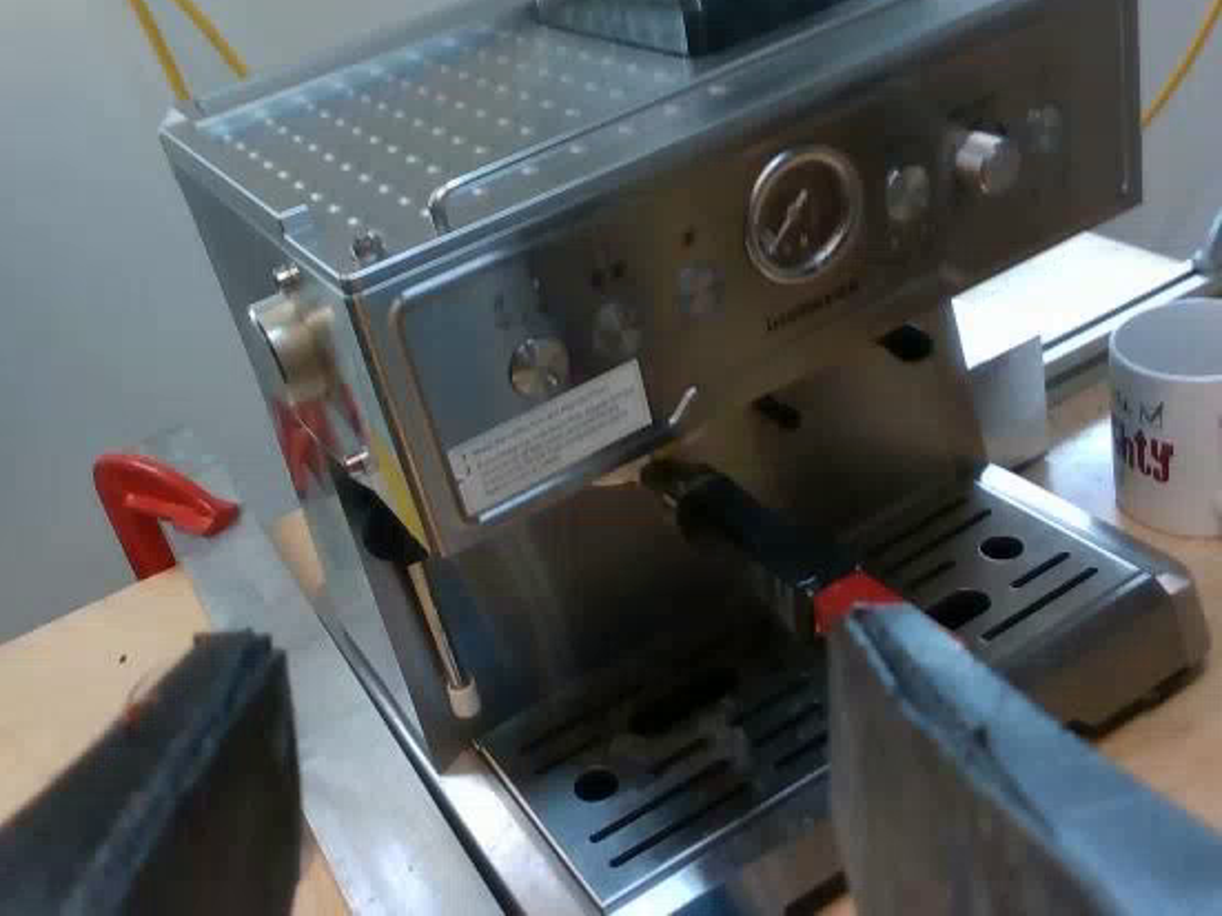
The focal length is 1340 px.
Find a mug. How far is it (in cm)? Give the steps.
Pixel: (1178, 418)
Edge pixels: (1165, 304), (1165, 533)
Apparent size = 533 − 304 = 229 px
Physical size ≈ 11.7 cm
Distance = focal length × physical size / apparent size = 1340 × 11.7 / 229 = 68.5 cm
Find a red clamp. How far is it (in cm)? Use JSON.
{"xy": [158, 506], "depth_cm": 83.8}
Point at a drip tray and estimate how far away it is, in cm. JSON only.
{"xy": [1045, 584], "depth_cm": 59.4}
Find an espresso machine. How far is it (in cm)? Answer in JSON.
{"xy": [690, 273], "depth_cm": 42.8}
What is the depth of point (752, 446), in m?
0.61
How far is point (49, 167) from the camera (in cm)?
138.3
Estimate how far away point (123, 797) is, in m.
0.09
